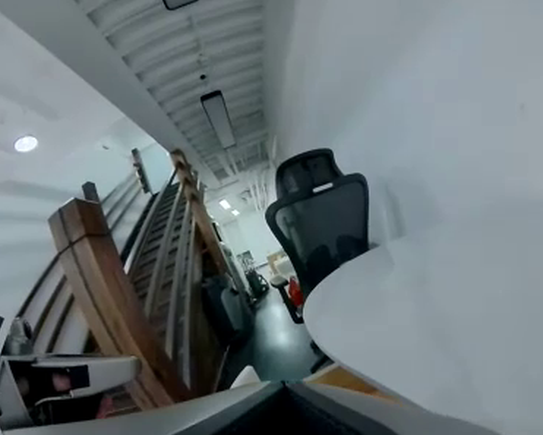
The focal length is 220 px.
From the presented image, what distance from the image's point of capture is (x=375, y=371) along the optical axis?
13.9cm

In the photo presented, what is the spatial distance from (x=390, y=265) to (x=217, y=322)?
6.087ft

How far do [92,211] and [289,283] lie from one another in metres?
0.975

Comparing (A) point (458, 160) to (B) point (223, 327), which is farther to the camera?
(B) point (223, 327)

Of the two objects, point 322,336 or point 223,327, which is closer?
point 322,336

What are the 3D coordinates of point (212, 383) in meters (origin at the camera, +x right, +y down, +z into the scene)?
(-0.418, 1.065, 1.183)

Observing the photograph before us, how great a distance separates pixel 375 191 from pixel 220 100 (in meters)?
1.748

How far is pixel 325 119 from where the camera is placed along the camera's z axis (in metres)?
1.429

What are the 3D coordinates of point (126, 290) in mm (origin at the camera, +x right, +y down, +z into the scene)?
(-561, 253, 741)

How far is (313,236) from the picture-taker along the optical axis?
100.8 centimetres

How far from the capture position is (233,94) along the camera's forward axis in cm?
265.9

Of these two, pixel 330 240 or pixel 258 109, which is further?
pixel 258 109

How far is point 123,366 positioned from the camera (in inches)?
5.88

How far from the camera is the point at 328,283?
426mm

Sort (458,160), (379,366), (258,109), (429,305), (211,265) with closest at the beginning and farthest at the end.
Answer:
(379,366) < (429,305) < (458,160) < (211,265) < (258,109)

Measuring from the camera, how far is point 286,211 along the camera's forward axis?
0.957 m

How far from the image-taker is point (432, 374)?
4.25 inches

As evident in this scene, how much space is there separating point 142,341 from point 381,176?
49.65 inches

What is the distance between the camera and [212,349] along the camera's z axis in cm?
152.7

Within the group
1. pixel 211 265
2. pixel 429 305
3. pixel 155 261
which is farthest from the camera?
pixel 211 265

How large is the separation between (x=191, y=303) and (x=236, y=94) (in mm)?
2437

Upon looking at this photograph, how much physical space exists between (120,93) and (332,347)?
2.289 metres

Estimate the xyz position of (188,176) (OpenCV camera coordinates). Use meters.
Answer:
(-1.044, -0.535, 2.778)
